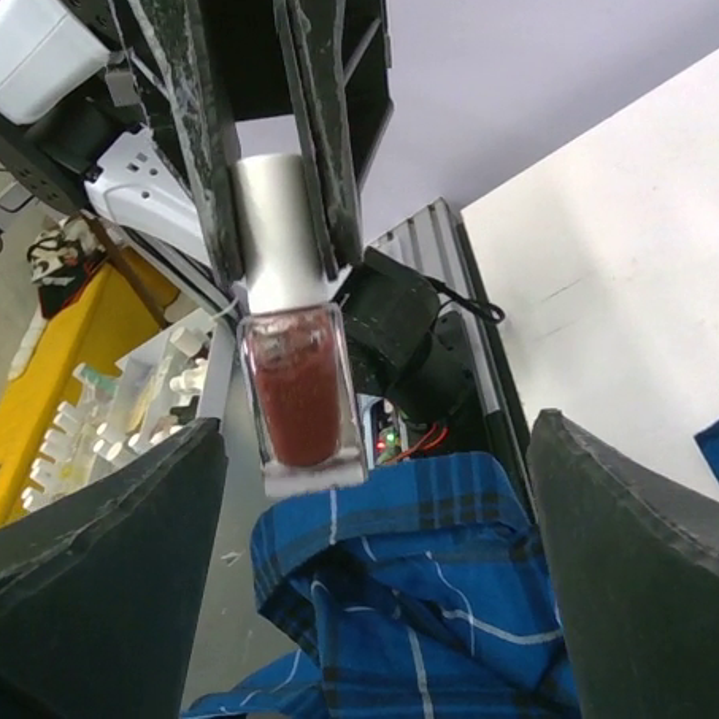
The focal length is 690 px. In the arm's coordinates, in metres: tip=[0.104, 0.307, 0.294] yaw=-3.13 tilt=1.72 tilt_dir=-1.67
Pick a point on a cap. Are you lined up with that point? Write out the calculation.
Cap: pixel (284, 275)
Where the gripper would land if lowered vertically: (381, 425)
Error right in the image ≈ 0.007 m (measured in the arm's xy plane; from this camera angle, the point appears left of the landing spot)
Error up in the image ≈ 0.004 m
Image right, in the arm's axes = (cos(yaw), sin(yaw)) = (cos(-3.13), sin(-3.13)) = (-1.000, -0.012)
Image up, in the arm's axes = (-sin(yaw), cos(yaw)) = (0.012, -1.000)
Move = error right × image right + error up × image up = 0.007 × (-1.000, -0.012) + 0.004 × (0.012, -1.000) = (-0.007, -0.004) m
Target = tip + move = (0.104, 0.307) + (-0.007, -0.004) = (0.097, 0.303) m
Distance to move = √((-0.007)² + (-0.004)²) = 0.008 m
Lined up (within 0.02 m)? 0.008 < 0.02, so yes
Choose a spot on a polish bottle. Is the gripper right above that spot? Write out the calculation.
Polish bottle: pixel (294, 346)
Where the gripper would land if lowered vertically: (381, 425)
Error right in the image ≈ 0.005 m (measured in the arm's xy plane; from this camera angle, the point appears left of the landing spot)
Error up in the image ≈ -0.007 m (measured in the arm's xy plane; from this camera angle, the point appears above the landing spot)
Image right, in the arm's axes = (cos(yaw), sin(yaw)) = (cos(-3.13), sin(-3.13)) = (-1.000, -0.012)
Image up, in the arm's axes = (-sin(yaw), cos(yaw)) = (0.012, -1.000)
Move = error right × image right + error up × image up = 0.005 × (-1.000, -0.012) + (-0.007) × (0.012, -1.000) = (-0.005, 0.007) m
Target = tip + move = (0.104, 0.307) + (-0.005, 0.007) = (0.099, 0.314) m
Distance to move = √((-0.005)² + 0.007²) = 0.009 m
Lined up (within 0.02 m)? 0.009 < 0.02, so yes
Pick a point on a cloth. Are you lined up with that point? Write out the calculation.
Cloth: pixel (402, 572)
Where the gripper would land if lowered vertically: (381, 425)
Error right in the image ≈ -0.099 m (measured in the arm's xy plane; from this camera angle, the point appears right of the landing spot)
Error up in the image ≈ 0.077 m (measured in the arm's xy plane; from this camera angle, the point appears below the landing spot)
Image right, in the arm's axes = (cos(yaw), sin(yaw)) = (cos(-3.13), sin(-3.13)) = (-1.000, -0.012)
Image up, in the arm's axes = (-sin(yaw), cos(yaw)) = (0.012, -1.000)
Move = error right × image right + error up × image up = -0.099 × (-1.000, -0.012) + 0.077 × (0.012, -1.000) = (0.100, -0.076) m
Target = tip + move = (0.104, 0.307) + (0.100, -0.076) = (0.204, 0.231) m
Distance to move = √(0.100² + (-0.076)²) = 0.126 m
Lined up (within 0.02 m)? 0.126 ≥ 0.02, so no
